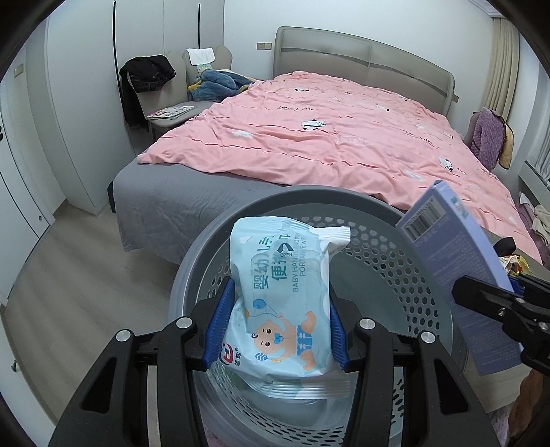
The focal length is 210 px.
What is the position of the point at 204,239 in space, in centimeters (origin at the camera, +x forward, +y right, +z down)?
(16.2, -5.7, 0.3)

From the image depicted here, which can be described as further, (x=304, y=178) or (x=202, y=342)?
(x=304, y=178)

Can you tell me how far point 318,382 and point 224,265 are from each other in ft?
0.455

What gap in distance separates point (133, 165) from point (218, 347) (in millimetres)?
709

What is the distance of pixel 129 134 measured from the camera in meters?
1.108

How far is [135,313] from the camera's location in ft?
2.293

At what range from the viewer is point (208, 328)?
2.93 inches

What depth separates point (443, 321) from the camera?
0.151 m

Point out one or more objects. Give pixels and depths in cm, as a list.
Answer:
- grey perforated basket (309,200): 22.8 cm
- carton (456,269): 9.4 cm
- pink duvet (327,137): 60.4 cm

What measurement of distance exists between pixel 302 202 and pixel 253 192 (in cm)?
26.0

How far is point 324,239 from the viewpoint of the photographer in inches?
4.29

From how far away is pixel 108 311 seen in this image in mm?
678

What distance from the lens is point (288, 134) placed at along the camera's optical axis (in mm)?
608

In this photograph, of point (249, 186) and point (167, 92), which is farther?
point (167, 92)

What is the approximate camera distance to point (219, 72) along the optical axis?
108.8 cm

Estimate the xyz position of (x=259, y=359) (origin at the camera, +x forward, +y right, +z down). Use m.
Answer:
(0.084, -0.008, 0.056)

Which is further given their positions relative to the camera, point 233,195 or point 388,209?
point 233,195

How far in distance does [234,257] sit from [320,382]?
0.255ft
